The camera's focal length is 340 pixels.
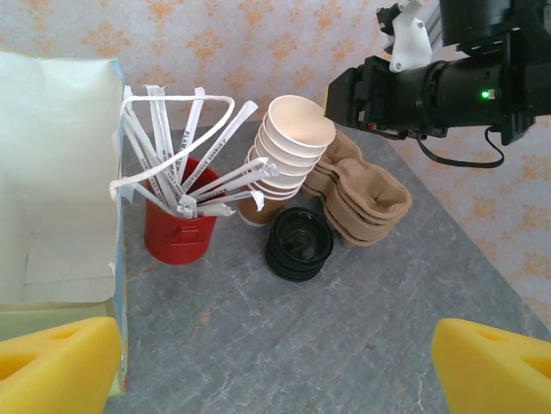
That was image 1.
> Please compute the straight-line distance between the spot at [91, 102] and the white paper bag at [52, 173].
around 10.8 cm
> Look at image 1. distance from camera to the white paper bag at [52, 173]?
around 34.7 cm
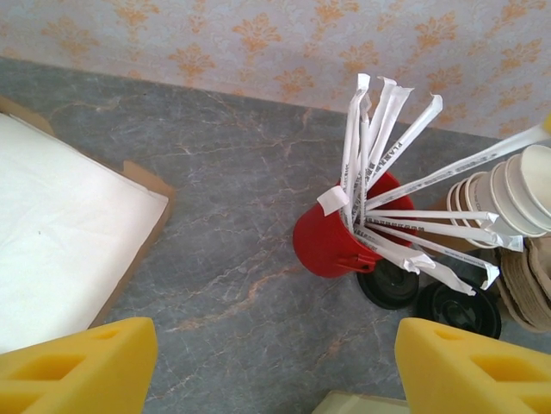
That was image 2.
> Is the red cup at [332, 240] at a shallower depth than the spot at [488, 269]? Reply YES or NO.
NO
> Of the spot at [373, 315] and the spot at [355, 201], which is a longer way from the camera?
the spot at [373, 315]
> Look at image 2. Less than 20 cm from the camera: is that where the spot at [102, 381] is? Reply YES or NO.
YES
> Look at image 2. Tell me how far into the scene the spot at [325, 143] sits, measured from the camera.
around 50.5 cm
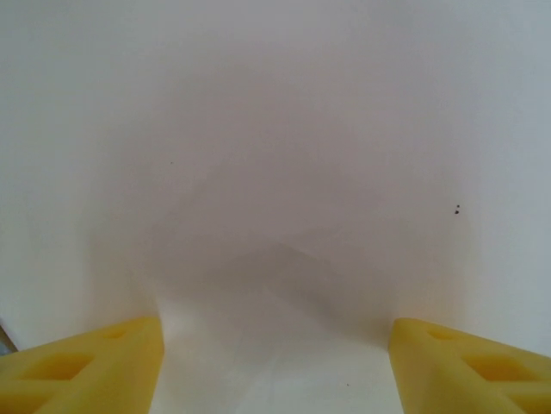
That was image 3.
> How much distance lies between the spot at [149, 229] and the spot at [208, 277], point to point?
around 1.9 cm
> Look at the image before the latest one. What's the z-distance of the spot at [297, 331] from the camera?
around 38.2 cm
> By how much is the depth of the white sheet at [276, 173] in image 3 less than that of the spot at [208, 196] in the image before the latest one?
32.8 cm
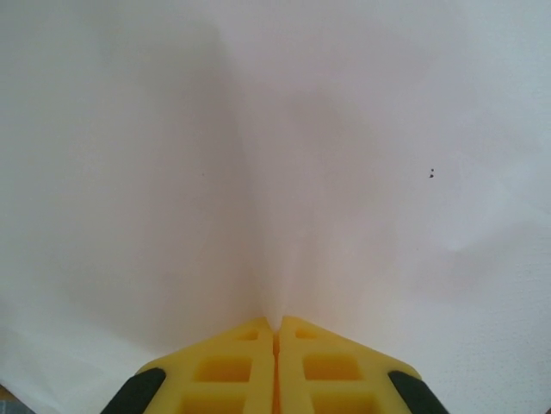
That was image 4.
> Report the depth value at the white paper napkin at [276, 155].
around 9.3 cm
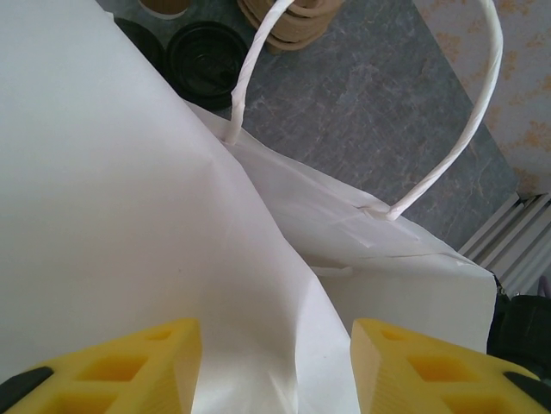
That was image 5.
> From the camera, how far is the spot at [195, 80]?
around 37.2 cm
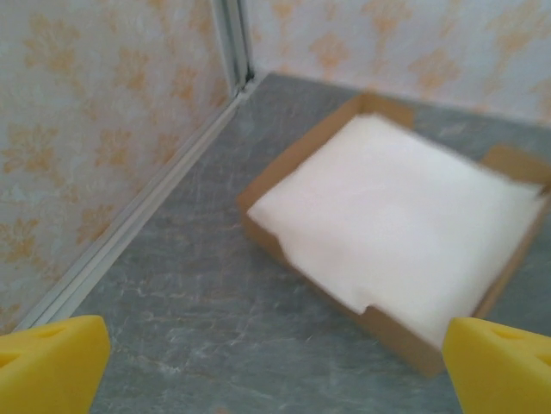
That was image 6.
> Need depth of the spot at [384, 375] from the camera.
around 25.9 cm
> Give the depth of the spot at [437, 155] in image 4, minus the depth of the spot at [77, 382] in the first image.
2.6 cm
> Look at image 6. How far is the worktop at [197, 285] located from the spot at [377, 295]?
around 16.3 cm
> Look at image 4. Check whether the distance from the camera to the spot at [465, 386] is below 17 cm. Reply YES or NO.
YES
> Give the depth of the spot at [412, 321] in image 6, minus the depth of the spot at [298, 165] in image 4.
16.0 cm
